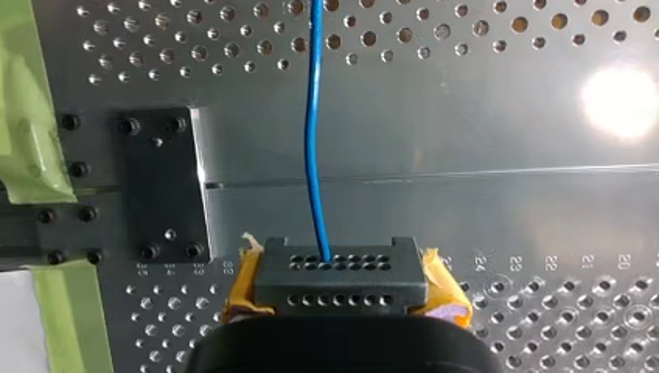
In the real scene, the spot at pixel (131, 30) and the black bolted plate @ (163, 187) are separated by 9.5 cm, point to point.
Going straight from the spot at pixel (20, 61) to the spot at pixel (333, 148) covers 20.3 cm.
Measured in 3D, the distance from the spot at pixel (282, 112) to the spot at pixel (39, 112) is 15.6 cm.
The camera sees the black bolted plate @ (163, 187) at a depth of 29.6 cm.
